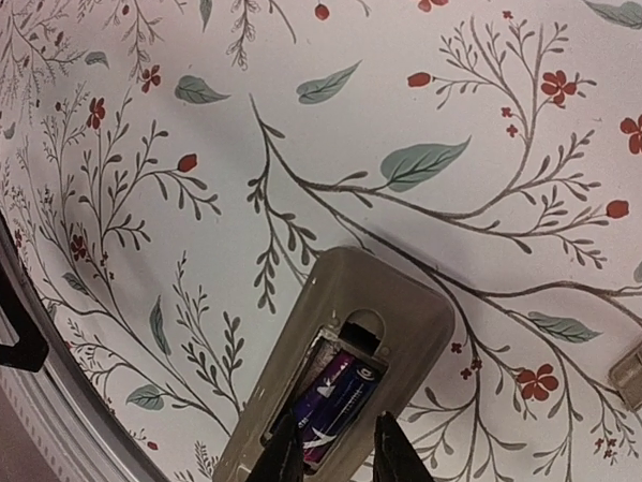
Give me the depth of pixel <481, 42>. 107mm.
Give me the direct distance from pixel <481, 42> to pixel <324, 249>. 94mm.
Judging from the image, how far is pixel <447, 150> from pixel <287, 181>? 58mm.
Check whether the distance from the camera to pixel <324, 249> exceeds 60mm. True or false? True.
